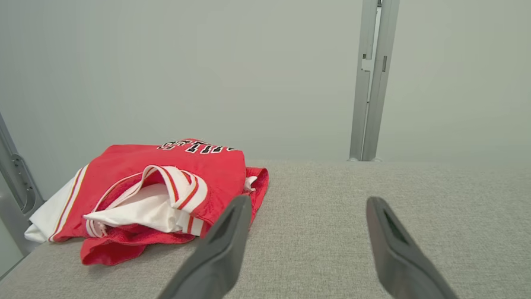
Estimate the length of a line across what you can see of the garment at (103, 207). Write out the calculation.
Actual size: about 27.1 cm
Edges: (26, 231), (244, 164)
Size in pixels = sqrt((244 - 26)^2 + (231 - 164)^2) = 228 px
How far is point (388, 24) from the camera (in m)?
0.632
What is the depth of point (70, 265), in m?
0.276
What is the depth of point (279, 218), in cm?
32.4
